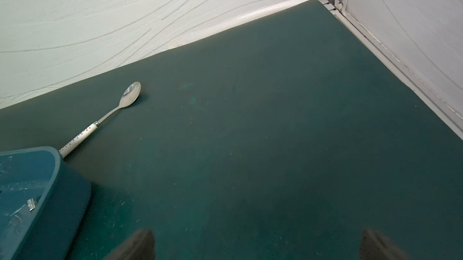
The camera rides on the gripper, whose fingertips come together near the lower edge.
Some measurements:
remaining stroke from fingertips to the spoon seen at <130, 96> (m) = 0.31
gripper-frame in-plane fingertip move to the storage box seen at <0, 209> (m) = 0.36 to the left, 0.15 down
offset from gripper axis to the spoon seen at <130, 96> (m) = 0.22 to the left, 0.05 down
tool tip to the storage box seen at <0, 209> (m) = 0.42
